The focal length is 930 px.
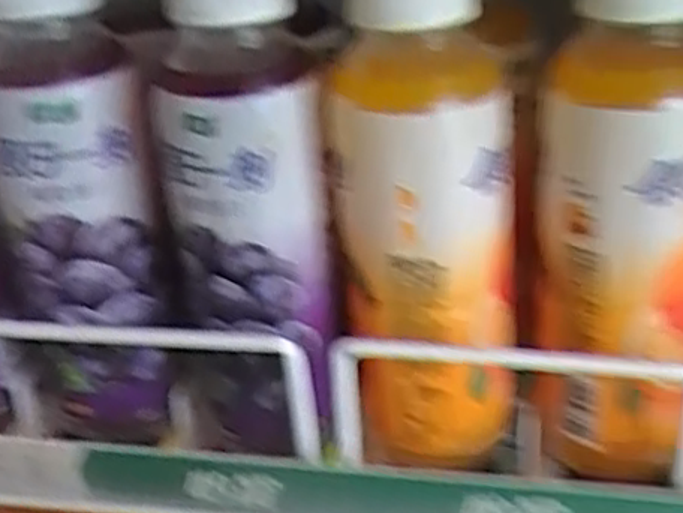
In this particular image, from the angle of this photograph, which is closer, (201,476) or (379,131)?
(379,131)

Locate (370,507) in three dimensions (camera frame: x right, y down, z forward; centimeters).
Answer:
(1.1, 9.5, 35.5)

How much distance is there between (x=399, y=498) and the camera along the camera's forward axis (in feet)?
1.15

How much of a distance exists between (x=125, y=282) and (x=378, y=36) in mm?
145

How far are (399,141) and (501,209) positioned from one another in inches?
1.90

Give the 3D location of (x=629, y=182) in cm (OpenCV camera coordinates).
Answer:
(9.2, -2.4, 29.1)

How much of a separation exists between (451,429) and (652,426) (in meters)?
0.08

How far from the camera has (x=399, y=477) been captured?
1.138ft

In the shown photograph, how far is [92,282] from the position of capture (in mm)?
373

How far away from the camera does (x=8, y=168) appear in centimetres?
35.5

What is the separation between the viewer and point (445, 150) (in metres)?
0.30

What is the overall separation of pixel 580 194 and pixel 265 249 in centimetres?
11.2

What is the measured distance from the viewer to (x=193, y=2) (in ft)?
1.03

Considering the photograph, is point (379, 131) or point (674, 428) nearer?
point (379, 131)

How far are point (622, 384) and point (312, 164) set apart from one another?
0.447 ft

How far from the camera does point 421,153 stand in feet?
0.98

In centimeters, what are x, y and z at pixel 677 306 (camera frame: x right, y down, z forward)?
(11.7, 1.7, 31.6)

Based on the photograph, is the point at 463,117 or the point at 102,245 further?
the point at 102,245

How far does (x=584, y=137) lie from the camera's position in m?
0.29

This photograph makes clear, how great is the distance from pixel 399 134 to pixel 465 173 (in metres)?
0.03

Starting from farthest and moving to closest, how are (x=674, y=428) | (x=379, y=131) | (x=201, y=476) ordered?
(x=201, y=476), (x=674, y=428), (x=379, y=131)

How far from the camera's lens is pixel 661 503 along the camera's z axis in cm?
32.1

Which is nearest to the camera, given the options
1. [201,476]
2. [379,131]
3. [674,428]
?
[379,131]
